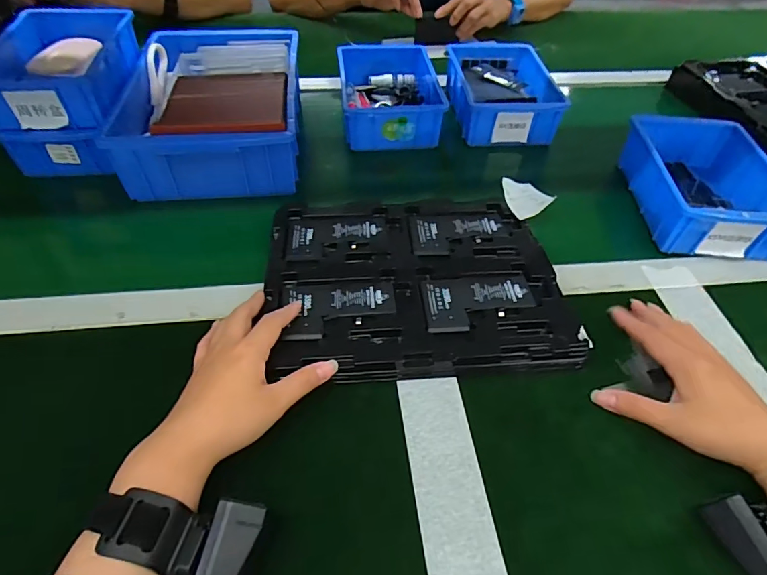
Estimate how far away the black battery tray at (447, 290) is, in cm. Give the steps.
Edges: (261, 312), (565, 301)
Real span ≈ 29.4 cm
Apparent span = √((565 - 261)² + (312 - 301)²) = 304 px
Focal length ≈ 460 px
Distance = focal length × real span / apparent span = 460 × 29.4 / 304 = 44.5 cm
